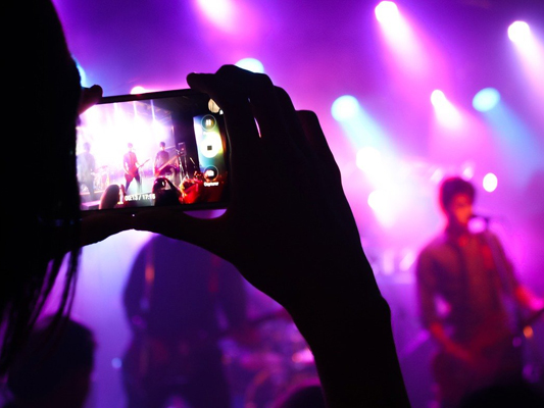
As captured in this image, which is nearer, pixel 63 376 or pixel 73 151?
pixel 73 151

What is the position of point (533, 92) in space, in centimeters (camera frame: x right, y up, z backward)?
(240, 103, -403)

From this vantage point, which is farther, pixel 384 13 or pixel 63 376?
pixel 384 13

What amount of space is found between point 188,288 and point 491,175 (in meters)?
2.97

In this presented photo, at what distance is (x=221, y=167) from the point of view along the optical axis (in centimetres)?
94

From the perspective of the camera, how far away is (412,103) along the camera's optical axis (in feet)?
13.4

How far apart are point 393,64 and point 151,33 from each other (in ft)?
7.00

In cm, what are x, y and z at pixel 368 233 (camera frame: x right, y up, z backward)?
(93, -28, -420)

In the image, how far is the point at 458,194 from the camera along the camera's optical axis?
124 inches

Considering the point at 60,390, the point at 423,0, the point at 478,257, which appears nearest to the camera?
the point at 60,390

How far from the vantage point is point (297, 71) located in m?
3.86

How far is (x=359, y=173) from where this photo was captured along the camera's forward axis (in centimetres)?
419

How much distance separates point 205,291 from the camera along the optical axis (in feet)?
10.6

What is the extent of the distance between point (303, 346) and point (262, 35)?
2.64 m

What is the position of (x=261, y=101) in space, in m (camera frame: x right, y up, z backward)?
(-0.01, 0.13, -0.55)

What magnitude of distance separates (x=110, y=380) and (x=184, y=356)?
83 centimetres

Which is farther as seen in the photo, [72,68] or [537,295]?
[537,295]

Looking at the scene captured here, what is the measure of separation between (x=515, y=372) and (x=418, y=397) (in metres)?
1.39

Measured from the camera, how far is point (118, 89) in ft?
11.5

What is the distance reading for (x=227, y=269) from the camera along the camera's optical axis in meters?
3.26

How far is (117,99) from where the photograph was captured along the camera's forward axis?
3.17 feet

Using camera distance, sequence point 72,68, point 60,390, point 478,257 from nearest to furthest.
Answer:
point 72,68, point 60,390, point 478,257

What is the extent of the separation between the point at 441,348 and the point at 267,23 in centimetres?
288
